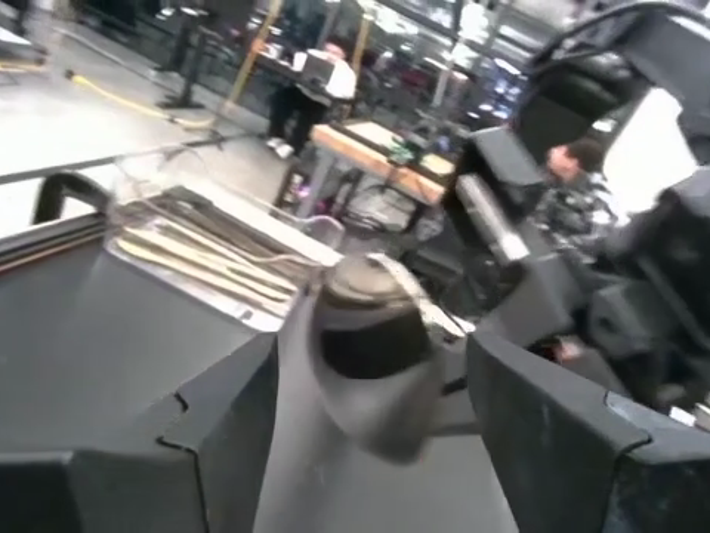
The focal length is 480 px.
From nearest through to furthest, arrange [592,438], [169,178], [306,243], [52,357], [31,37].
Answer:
1. [592,438]
2. [52,357]
3. [169,178]
4. [306,243]
5. [31,37]

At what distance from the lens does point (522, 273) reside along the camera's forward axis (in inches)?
7.23

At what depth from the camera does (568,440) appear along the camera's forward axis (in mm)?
70

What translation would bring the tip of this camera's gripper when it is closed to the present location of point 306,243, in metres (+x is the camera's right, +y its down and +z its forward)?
(-0.084, -0.058, 0.677)

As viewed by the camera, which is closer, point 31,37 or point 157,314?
point 157,314

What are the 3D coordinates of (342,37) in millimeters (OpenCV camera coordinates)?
(-117, -2023, 4240)

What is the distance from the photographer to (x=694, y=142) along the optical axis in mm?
242

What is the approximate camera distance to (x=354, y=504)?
391 mm

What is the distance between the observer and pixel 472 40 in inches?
166.81

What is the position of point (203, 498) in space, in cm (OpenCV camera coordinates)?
(-1.9, 2.9, 5.8)

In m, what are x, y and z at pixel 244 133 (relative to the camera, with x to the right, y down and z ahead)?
(-1.072, -1.282, 4.595)

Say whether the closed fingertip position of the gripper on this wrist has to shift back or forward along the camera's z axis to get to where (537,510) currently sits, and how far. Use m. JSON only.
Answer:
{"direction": "back", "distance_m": 0.031}

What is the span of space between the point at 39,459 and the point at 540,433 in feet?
0.227

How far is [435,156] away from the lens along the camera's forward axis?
2190 mm

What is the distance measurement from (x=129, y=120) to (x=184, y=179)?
3371 millimetres

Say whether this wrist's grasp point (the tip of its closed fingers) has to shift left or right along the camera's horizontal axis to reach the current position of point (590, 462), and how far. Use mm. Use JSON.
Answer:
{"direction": "right", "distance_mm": 27}

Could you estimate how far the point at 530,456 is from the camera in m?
0.080

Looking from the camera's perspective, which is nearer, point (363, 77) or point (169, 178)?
point (169, 178)

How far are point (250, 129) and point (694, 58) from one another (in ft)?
15.580

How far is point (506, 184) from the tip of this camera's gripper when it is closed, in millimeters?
120

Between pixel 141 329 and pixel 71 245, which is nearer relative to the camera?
pixel 141 329

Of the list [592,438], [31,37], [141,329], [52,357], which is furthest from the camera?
[31,37]

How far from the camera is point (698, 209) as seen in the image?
0.146 m

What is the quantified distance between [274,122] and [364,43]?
1059mm

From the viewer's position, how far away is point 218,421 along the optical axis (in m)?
0.064

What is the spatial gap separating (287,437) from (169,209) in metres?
0.396

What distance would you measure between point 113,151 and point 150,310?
2977mm
